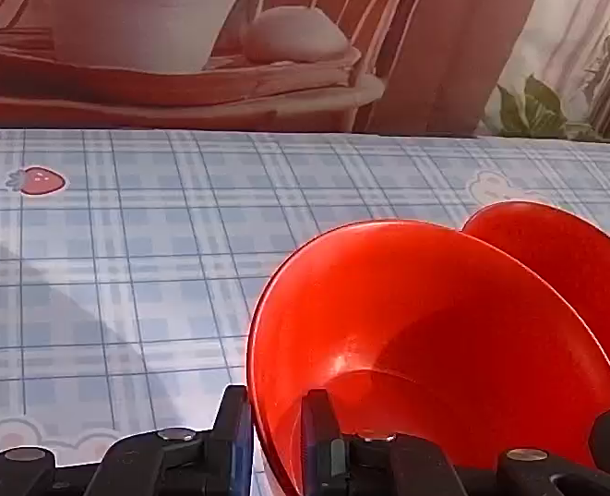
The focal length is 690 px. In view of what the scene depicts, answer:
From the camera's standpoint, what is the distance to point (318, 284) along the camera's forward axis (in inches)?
7.31

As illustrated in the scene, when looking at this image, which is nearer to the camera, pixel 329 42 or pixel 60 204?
pixel 60 204

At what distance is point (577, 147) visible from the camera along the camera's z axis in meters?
0.517

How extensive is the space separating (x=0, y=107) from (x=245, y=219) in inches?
9.09

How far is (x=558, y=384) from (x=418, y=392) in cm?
4.3

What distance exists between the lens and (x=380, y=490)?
0.099 metres

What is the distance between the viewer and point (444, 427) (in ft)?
0.643

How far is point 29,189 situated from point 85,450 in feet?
0.498

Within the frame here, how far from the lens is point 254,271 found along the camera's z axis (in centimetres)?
33.5

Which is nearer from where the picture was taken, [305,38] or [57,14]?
[57,14]

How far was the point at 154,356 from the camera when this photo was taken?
284 millimetres

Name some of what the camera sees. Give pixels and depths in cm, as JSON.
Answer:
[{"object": "red bowl", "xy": [424, 354], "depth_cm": 20.6}]

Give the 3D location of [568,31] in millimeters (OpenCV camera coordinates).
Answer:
(244, -197, 581)

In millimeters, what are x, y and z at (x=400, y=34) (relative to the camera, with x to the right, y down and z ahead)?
(79, -173, 543)

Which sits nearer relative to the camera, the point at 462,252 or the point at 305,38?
the point at 462,252

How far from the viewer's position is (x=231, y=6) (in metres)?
0.463

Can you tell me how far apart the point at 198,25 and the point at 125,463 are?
418 millimetres

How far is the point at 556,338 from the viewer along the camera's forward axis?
19.9 centimetres
